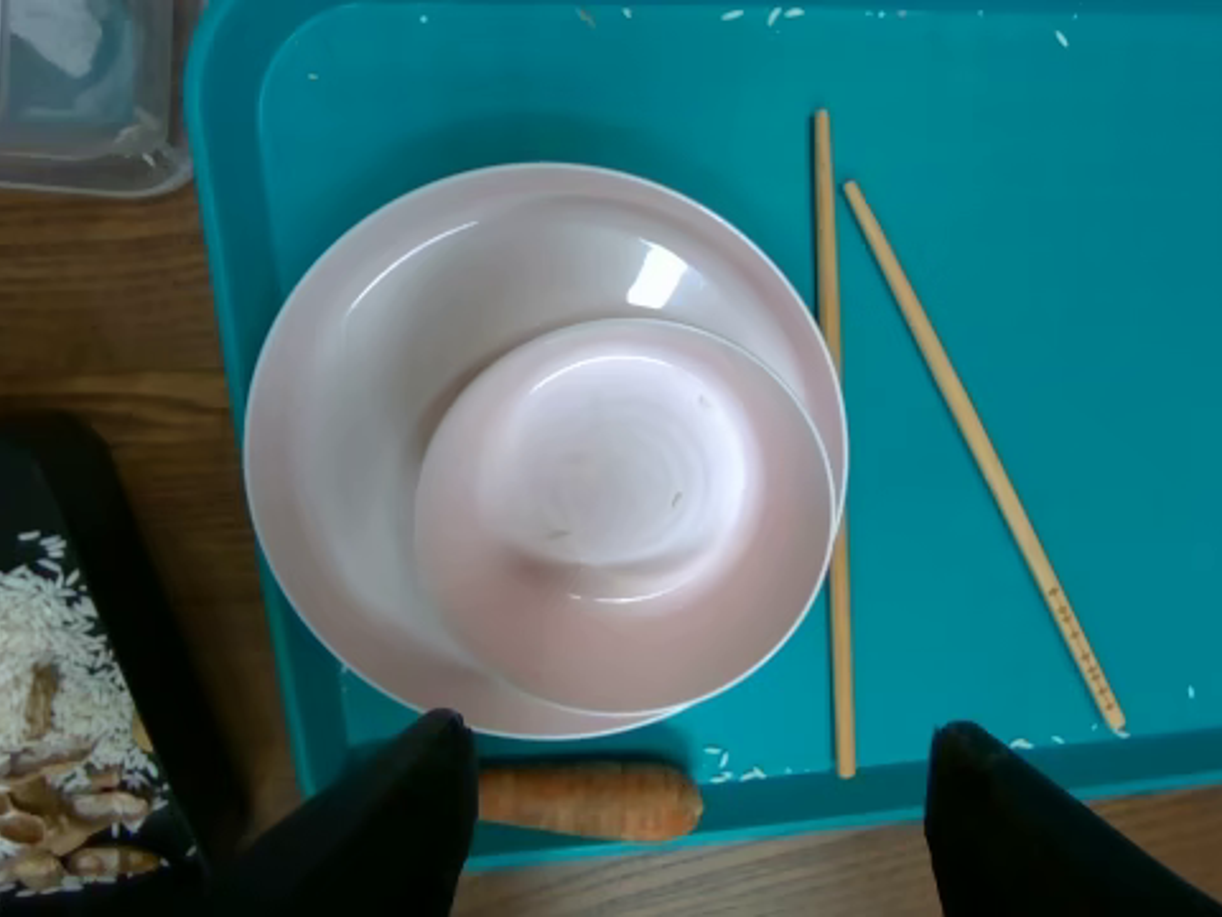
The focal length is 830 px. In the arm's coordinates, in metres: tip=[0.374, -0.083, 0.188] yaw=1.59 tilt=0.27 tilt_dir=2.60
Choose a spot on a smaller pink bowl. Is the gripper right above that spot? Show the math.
Smaller pink bowl: at (614, 513)
Spot straight below the gripper: (622, 434)
Gap right in the image ~ -0.004 m
Gap up in the image ~ -0.027 m
Image right, in the arm's axes = (cos(yaw), sin(yaw)) = (cos(1.59), sin(1.59)) = (-0.019, 1.000)
Image up, in the arm's axes = (-sin(yaw), cos(yaw)) = (-1.000, -0.019)
Move = gap right * image right + gap up * image up = -0.004 * (-0.019, 1.000) + (-0.027) * (-1.000, -0.019) = (0.027, -0.003) m
Target = tip + move = (0.374, -0.083) + (0.027, -0.003) = (0.401, -0.086) m
Length of the move = sqrt(0.027**2 + (-0.003)**2) = 0.027 m
Lined up (within 0.02 m)? 0.027 >= 0.02, so no
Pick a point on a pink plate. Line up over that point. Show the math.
Pink plate: at (334, 459)
Spot straight below the gripper: (622, 434)
Gap right in the image ~ -0.090 m
Gap up in the image ~ -0.005 m
Image right, in the arm's axes = (cos(yaw), sin(yaw)) = (cos(1.59), sin(1.59)) = (-0.019, 1.000)
Image up, in the arm's axes = (-sin(yaw), cos(yaw)) = (-1.000, -0.019)
Move = gap right * image right + gap up * image up = -0.090 * (-0.019, 1.000) + (-0.005) * (-1.000, -0.019) = (0.007, -0.090) m
Target = tip + move = (0.374, -0.083) + (0.007, -0.090) = (0.381, -0.173) m
Length of the move = sqrt(0.007**2 + (-0.090)**2) = 0.090 m
Lined up to begin with (within 0.02 m)? 0.090 >= 0.02, so no
